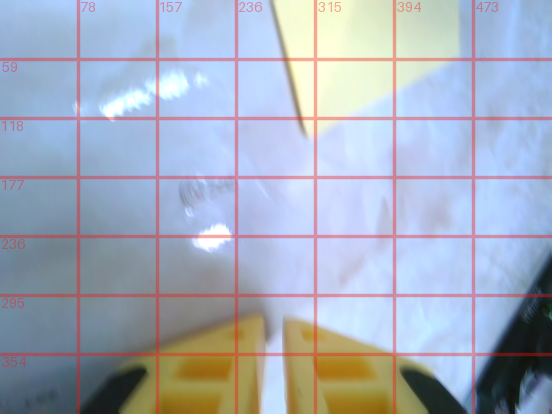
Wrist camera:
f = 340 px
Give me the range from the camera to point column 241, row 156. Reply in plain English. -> I'd estimate 8.0 centimetres.
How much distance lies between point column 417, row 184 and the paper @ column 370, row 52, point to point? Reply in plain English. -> Estimated: 5.7 centimetres.
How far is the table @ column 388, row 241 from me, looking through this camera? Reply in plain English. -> Looks like 13.0 centimetres.
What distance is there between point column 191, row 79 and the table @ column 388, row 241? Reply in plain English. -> About 9.4 centimetres.
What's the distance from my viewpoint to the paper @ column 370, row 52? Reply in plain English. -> The paper @ column 370, row 52 sits about 10.3 centimetres away.
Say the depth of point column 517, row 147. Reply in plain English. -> It's about 20.5 centimetres away.
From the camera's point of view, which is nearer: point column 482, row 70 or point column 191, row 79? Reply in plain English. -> Pretty sure it's point column 191, row 79.
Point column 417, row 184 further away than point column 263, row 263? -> Yes
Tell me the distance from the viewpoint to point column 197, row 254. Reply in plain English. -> Close to 7.8 centimetres.
